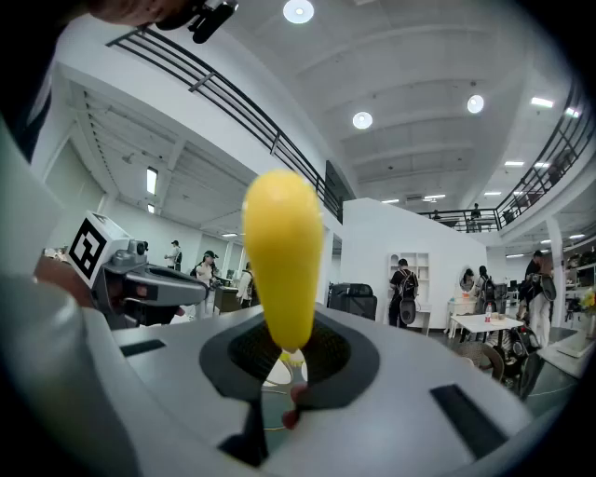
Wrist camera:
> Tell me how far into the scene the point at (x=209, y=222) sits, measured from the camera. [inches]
Somewhere near 187.8 in.
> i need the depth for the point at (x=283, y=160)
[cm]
251.2 cm from the camera.
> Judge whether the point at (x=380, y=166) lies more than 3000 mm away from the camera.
yes
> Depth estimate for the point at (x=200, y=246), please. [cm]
I'd say 557.5 cm.
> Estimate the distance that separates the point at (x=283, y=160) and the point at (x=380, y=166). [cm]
~524.1 cm
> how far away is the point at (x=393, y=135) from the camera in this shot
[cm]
Close to 385.7 cm.
